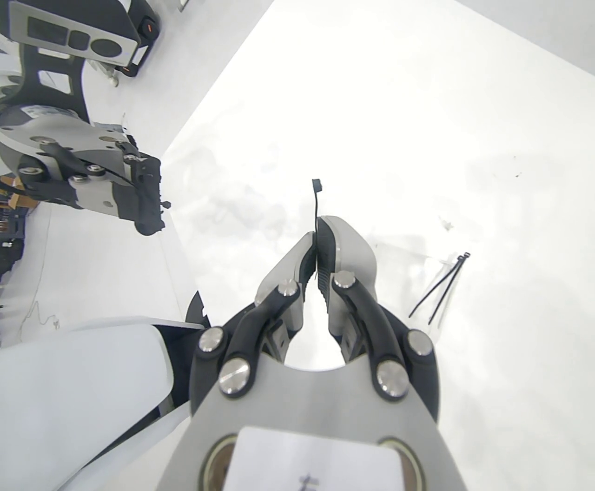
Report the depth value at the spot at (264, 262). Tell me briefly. Around 0.34 m.
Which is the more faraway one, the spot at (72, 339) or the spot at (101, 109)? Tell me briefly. The spot at (101, 109) is the farther one.
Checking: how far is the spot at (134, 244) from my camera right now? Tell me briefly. Estimated at 1.85 m.
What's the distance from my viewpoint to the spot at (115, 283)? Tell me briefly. The depth is 1.90 m.
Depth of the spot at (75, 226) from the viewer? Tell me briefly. Estimated at 2.41 m.
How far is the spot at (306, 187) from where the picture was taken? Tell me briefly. Approximately 0.32 m.
